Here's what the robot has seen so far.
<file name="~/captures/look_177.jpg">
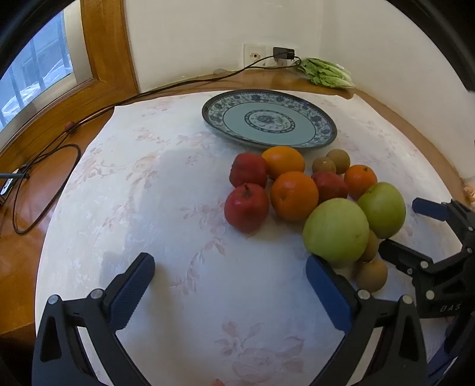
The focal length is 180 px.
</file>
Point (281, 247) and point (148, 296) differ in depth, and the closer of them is point (148, 296).
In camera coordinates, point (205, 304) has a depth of 0.10 meters.
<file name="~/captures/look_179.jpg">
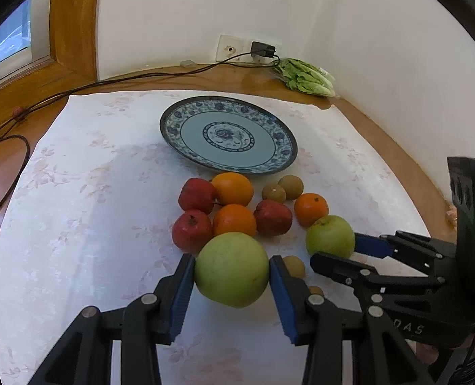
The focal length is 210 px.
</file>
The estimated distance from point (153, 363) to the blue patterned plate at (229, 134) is 0.26 meters.
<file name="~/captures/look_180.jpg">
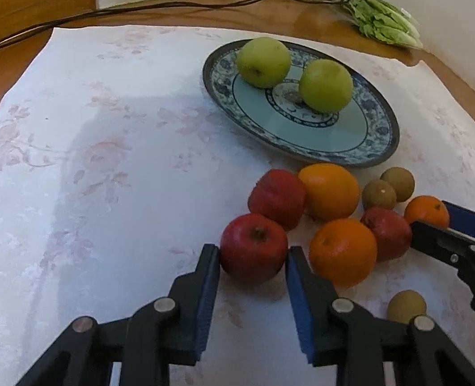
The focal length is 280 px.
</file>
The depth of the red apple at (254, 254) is 0.11 meters.
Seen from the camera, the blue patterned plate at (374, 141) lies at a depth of 0.21 meters.
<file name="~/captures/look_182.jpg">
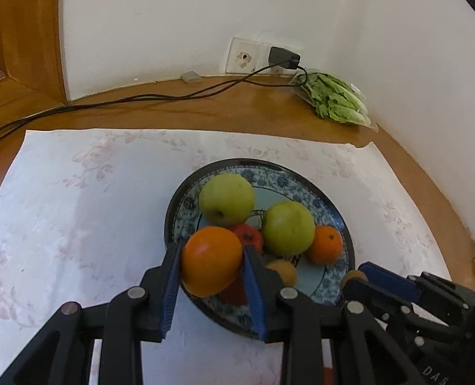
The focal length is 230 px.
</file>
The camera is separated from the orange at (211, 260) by 0.10 meters.
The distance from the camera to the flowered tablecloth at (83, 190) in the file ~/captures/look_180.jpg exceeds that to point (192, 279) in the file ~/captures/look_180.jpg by 0.05 meters.
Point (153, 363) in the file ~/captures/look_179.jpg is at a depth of 0.04 meters.
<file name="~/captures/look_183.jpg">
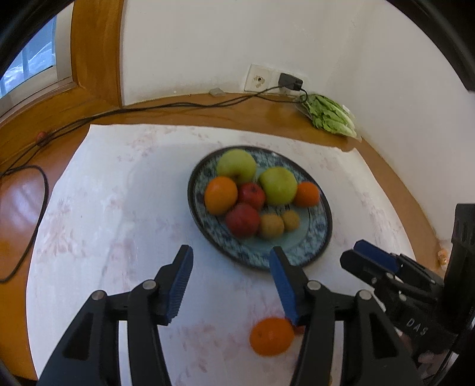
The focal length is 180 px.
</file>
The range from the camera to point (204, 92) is 0.40 meters.
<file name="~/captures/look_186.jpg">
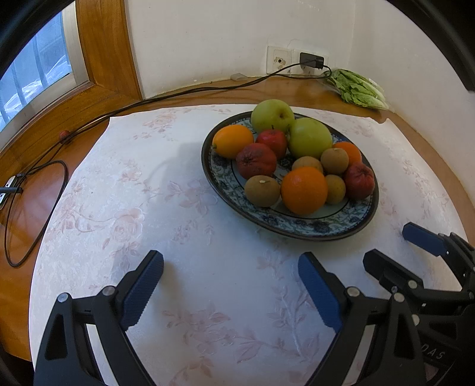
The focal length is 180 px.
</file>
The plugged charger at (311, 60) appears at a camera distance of 0.36 meters.
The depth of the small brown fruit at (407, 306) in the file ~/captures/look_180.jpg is 0.12 meters.
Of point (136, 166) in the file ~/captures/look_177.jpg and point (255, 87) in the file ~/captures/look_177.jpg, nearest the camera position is point (136, 166) in the file ~/captures/look_177.jpg.
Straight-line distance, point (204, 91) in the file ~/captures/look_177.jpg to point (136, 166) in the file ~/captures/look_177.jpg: 0.26 meters.
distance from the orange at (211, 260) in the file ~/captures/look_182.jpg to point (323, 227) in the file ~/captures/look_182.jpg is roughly 0.12 meters
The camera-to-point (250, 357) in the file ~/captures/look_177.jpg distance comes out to 0.08 meters.
